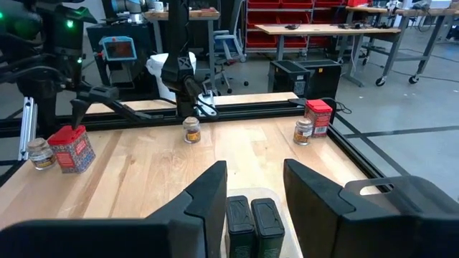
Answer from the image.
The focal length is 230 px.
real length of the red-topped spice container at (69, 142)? 0.098m.
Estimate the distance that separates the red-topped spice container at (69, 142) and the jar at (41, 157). 0.092m.
